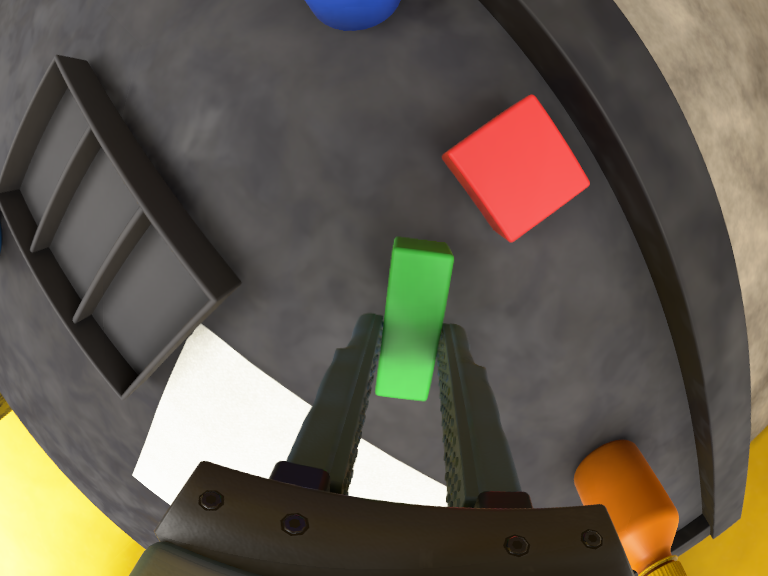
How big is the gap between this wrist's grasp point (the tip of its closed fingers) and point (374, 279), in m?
0.048

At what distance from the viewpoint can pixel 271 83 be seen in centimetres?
17.0

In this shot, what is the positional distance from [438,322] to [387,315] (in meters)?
0.022

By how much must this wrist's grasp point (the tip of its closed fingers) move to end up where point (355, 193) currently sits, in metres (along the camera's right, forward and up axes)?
(-0.028, 0.020, 0.073)

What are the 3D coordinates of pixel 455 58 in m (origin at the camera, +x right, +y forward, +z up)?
(0.038, 0.159, 0.121)

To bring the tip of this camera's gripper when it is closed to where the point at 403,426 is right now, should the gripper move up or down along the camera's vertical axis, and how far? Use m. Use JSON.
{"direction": "down", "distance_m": 0.073}

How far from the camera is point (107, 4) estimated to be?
0.148m

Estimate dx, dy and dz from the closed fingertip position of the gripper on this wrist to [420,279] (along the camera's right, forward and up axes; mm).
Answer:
(3, -17, 26)

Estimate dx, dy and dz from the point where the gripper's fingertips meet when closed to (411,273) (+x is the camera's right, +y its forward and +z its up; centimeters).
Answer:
(-0.1, -1.8, 2.8)

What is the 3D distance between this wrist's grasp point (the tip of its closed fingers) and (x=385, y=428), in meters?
0.102

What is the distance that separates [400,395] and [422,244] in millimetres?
73

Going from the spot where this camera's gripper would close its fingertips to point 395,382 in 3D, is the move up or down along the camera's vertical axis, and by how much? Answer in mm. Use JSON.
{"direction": "down", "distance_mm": 23}

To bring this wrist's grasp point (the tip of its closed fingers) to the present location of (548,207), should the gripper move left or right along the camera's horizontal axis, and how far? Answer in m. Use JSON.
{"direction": "right", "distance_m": 0.062}

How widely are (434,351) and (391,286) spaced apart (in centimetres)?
3.6

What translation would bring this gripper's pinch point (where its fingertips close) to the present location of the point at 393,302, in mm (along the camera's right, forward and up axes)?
(-8, -13, 16)

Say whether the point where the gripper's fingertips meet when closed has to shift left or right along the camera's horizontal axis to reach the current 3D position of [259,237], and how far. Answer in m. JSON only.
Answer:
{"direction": "left", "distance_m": 0.085}

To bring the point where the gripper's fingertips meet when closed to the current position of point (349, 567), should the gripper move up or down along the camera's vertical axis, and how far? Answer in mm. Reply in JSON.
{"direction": "down", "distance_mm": 19}

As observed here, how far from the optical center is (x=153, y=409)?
0.253 meters

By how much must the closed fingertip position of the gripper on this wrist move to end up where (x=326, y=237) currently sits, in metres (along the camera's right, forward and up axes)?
(-0.044, 0.029, 0.050)

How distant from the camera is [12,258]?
0.222 m
